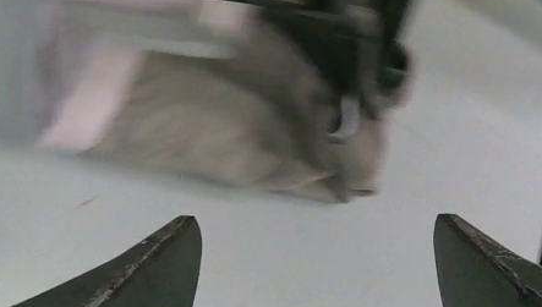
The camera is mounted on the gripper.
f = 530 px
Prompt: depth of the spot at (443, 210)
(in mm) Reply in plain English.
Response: It's 298 mm away.

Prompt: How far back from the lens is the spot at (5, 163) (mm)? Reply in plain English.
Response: 241 mm, roughly.

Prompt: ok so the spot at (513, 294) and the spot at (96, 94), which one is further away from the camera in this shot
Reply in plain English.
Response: The spot at (96, 94), I'd say.

